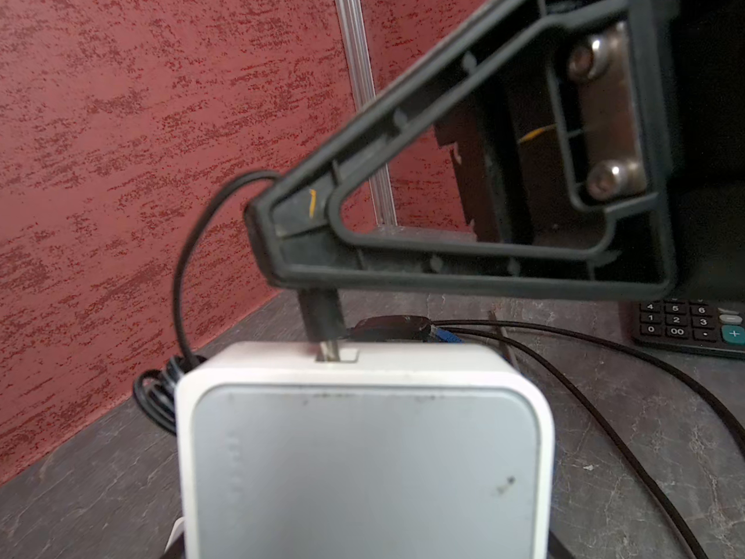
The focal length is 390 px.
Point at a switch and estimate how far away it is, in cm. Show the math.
Location: (362, 508)
Opposite edges: (181, 501), (551, 501)
Size in the image = 551 - 181 = 370 px
Real size ≈ 6.9 cm
Depth = focal length · real size / size in the image = 390 · 6.9 / 370 = 7.3 cm
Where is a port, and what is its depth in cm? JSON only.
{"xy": [339, 354], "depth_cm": 7.7}
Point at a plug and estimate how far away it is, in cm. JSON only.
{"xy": [319, 317], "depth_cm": 7.7}
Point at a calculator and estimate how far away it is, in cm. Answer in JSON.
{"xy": [712, 329], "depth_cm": 38.6}
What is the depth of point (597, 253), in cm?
7.6
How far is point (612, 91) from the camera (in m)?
0.073
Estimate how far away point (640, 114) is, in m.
0.072
